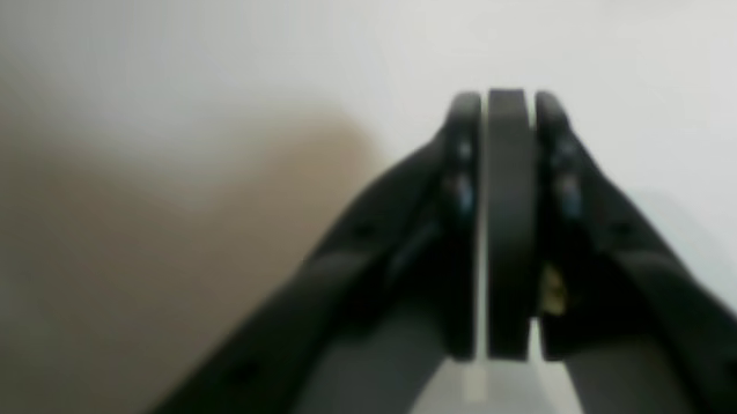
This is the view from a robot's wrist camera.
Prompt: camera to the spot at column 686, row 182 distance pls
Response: 144 mm or so.

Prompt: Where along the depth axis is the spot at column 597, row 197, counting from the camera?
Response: Approximately 87 mm.

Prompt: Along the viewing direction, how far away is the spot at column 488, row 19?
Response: 165 mm from the camera.

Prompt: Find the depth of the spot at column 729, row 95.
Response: Roughly 139 mm from the viewpoint.

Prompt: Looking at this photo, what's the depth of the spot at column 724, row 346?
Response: I'd estimate 59 mm.

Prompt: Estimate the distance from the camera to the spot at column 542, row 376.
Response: About 166 mm.

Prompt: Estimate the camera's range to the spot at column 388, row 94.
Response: 178 mm.

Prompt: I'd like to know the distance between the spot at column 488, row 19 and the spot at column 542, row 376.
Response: About 98 mm.

